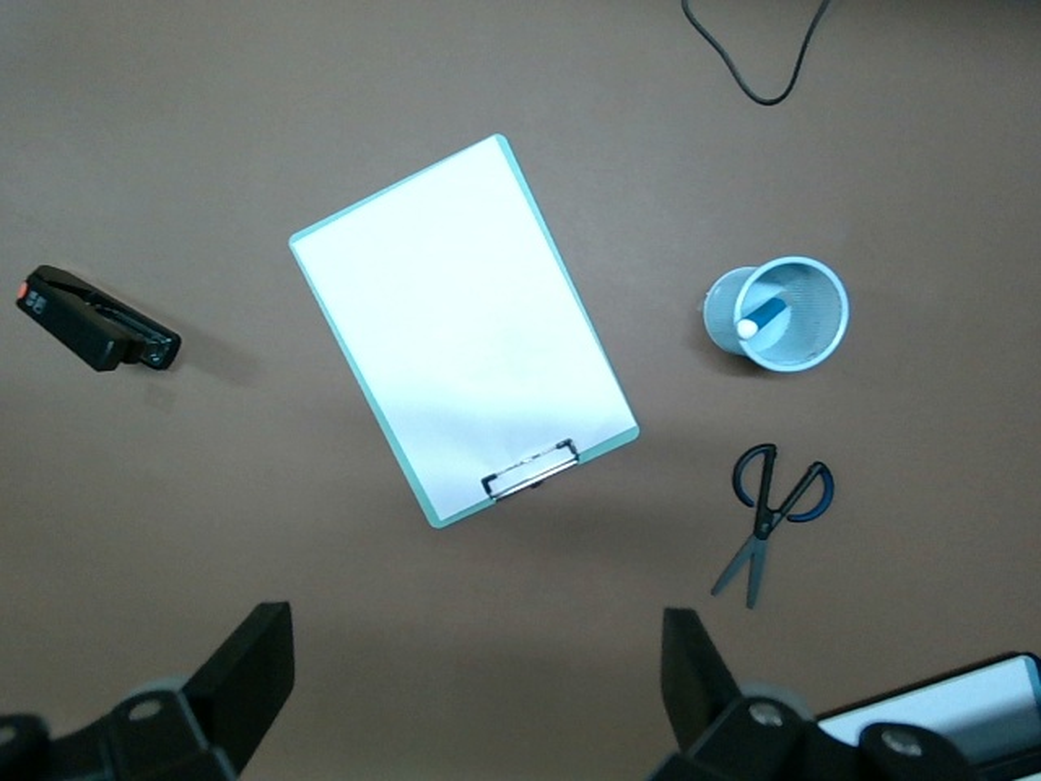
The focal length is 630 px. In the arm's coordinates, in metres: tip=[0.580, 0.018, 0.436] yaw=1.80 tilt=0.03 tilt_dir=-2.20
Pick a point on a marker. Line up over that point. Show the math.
Marker: at (750, 324)
Spot straight below the gripper: (518, 414)
Error right in the picture ≈ 0.178 m
Error up in the picture ≈ 0.081 m
Picture right, in the arm's axes = (cos(yaw), sin(yaw)) = (cos(1.80), sin(1.80)) = (-0.227, 0.974)
Picture up, in the arm's axes = (-sin(yaw), cos(yaw)) = (-0.974, -0.227)
Move = error right × picture right + error up × picture up = 0.178 × (-0.227, 0.974) + 0.081 × (-0.974, -0.227) = (-0.119, 0.155) m
Goal = tip + move = (0.580, 0.018) + (-0.119, 0.155) = (0.461, 0.173) m
Distance to move = √((-0.119)² + 0.155²) = 0.195 m
Lined up to begin with (within 0.02 m)? 0.195 ≥ 0.02, so no
